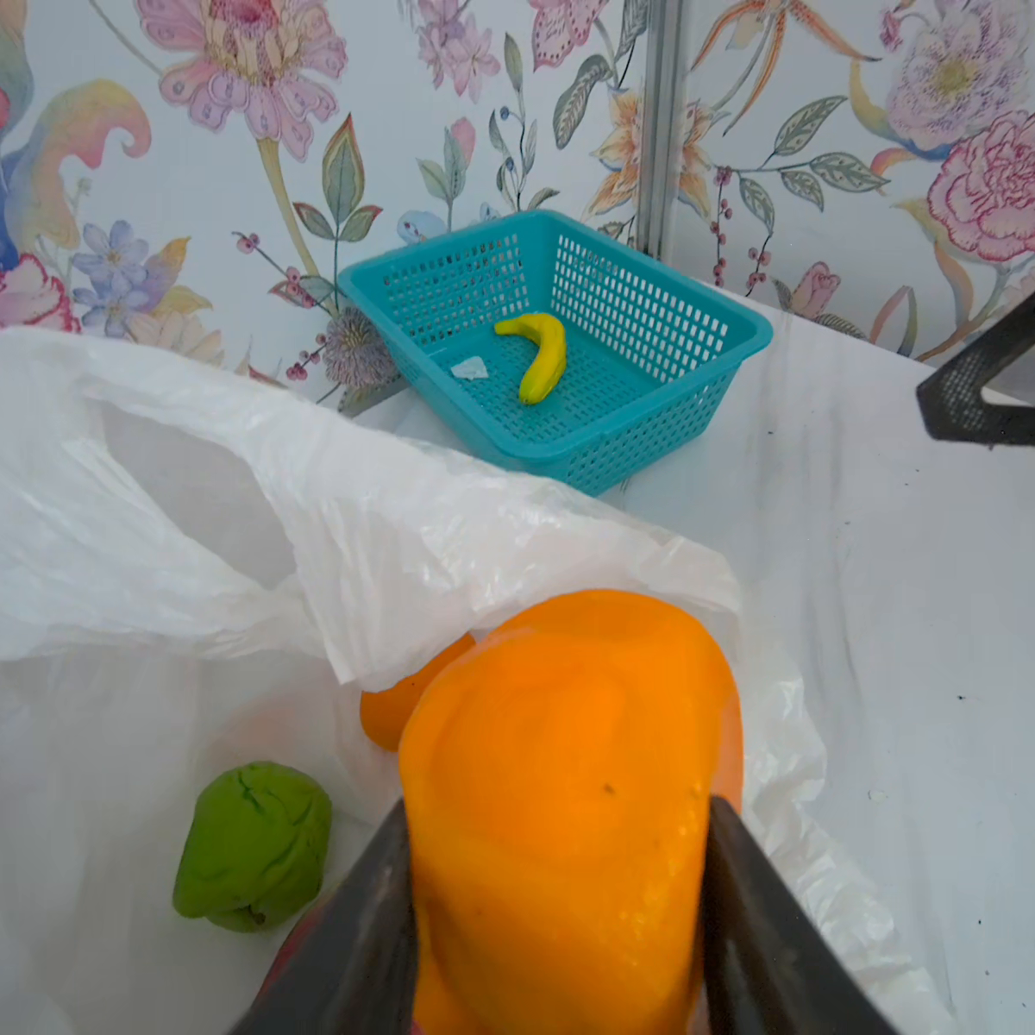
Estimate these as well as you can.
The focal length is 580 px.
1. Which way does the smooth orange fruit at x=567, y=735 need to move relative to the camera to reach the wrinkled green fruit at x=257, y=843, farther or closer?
farther
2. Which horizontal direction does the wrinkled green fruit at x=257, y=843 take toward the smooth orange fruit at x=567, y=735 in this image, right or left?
right
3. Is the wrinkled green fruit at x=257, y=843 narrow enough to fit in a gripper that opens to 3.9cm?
no
